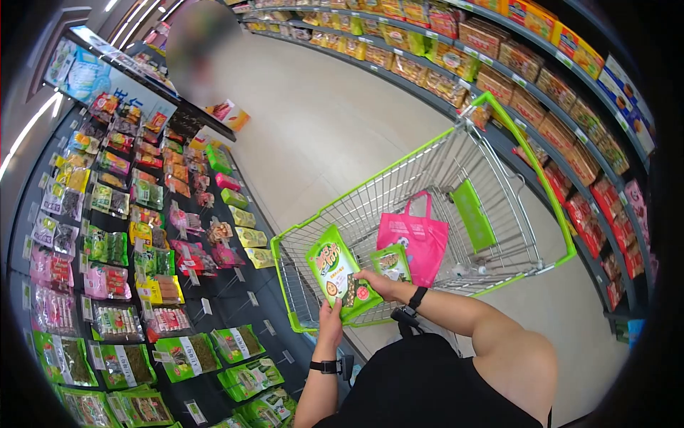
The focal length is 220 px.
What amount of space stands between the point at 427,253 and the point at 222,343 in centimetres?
98.8

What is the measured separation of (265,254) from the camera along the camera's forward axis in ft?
4.88

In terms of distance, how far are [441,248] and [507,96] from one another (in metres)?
0.94

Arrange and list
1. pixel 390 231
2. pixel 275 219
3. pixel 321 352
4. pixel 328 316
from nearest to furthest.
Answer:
pixel 321 352
pixel 328 316
pixel 390 231
pixel 275 219

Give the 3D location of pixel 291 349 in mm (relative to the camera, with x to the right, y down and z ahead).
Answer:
(-258, 952, 1189)

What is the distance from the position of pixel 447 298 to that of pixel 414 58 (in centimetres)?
153.2

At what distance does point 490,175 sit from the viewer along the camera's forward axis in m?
0.57

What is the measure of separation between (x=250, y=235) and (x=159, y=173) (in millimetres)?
903

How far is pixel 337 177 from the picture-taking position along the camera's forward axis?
6.279 feet

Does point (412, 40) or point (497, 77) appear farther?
point (412, 40)

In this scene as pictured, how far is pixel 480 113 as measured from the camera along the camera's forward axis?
1.09 metres

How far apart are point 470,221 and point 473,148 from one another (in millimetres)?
282

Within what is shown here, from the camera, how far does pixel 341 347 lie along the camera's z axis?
1.19m

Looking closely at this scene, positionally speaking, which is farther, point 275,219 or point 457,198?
point 275,219

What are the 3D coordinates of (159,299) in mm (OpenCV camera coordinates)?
(-733, 405, 656)

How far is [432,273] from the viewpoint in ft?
2.86

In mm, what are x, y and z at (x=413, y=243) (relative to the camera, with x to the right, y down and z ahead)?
(391, 185, 973)

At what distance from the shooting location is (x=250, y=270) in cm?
154.4

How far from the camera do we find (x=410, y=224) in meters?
0.99

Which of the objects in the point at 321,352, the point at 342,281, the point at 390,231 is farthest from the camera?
the point at 390,231

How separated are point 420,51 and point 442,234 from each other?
1.14 meters

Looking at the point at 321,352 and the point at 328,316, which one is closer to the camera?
the point at 321,352

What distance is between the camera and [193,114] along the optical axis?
1829 millimetres
